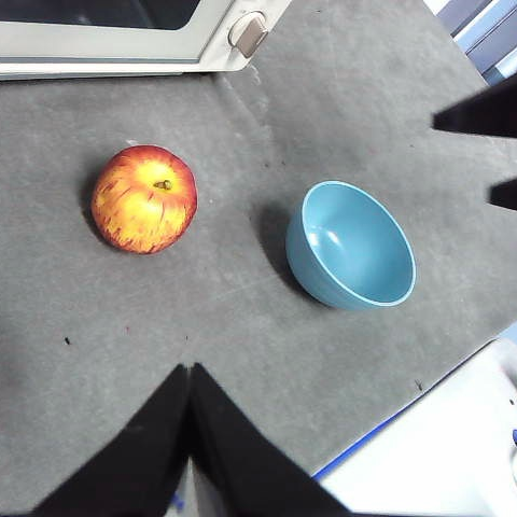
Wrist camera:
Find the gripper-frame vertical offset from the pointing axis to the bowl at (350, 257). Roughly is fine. down by 0.09 m
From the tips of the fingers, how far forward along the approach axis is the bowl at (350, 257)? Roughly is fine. approx. 0.34 m
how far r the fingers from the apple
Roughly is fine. approx. 0.22 m
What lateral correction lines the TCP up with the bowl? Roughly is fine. right by 0.15 m
